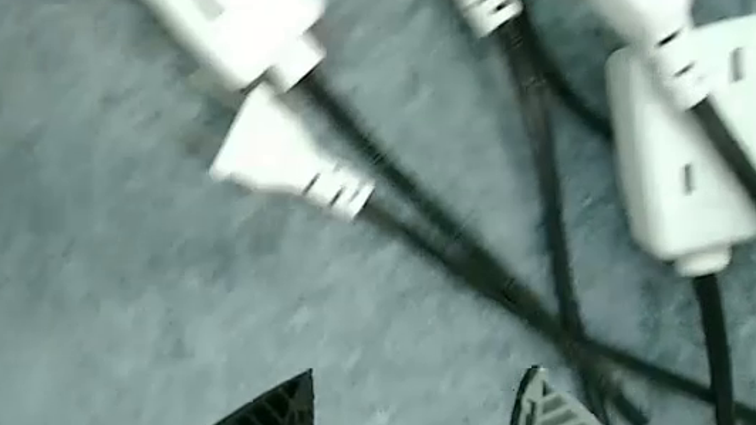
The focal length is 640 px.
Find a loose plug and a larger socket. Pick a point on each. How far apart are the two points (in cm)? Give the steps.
Loose plug: pixel (286, 161), depth ≈ 16.4 cm
Larger socket: pixel (685, 142), depth ≈ 13.7 cm
Gap across the image ≈ 8.7 cm
Depth gap = 16.4 - 13.7 = 2.7 cm
Distance = sqrt(gap across the image^2 + depth gap^2) = sqrt(8.7^2 + 2.7^2) = 9.1 cm
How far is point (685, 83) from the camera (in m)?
0.130
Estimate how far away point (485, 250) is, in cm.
17.3
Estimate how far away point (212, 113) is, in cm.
16.5
